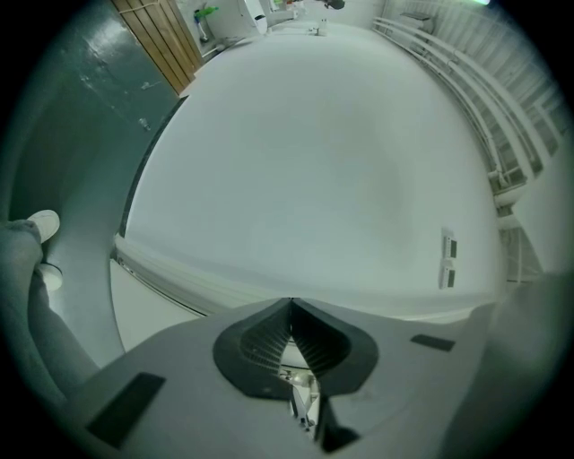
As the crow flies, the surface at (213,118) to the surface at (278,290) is 67.1 centimeters.
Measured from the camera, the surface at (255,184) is 38.4 centimeters away.
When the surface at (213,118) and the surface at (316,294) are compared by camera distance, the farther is the surface at (213,118).
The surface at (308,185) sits 37.5 centimeters from the camera.
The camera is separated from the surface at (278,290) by 35.6 centimeters.
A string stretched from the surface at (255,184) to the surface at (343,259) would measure 33.5 centimeters.
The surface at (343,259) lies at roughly 35.5 centimeters from the camera.
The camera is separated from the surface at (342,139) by 36.7 centimeters.
